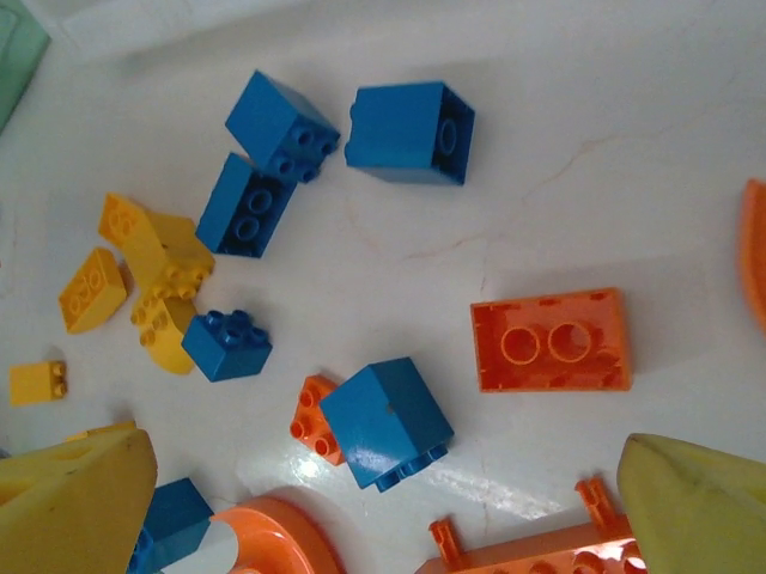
If the lens is focused on the yellow brick located at (93, 293), should I tell the photographer to turn the focus farther or nearer to sharpen the bigger blue lego located at (389, 427)?
nearer
Would the orange brick located at (552, 341) have to shift right in the image to move horizontally toward the bigger blue lego located at (389, 427)?
no
To approach the yellow brick located at (93, 293) from the side away from the orange brick located at (552, 341), do I come in from the left or right, in the camera view?
left
If the true camera distance of the yellow brick located at (93, 293) were mistakenly recorded as the distance of the bigger blue lego located at (389, 427), would the recorded value for the bigger blue lego located at (389, 427) be too low or too high?
too high
With a horizontal ruler's zero at the left edge of the photo, which has the smaller reading, the bigger blue lego located at (389, 427) or the yellow brick located at (93, 293)?
the yellow brick
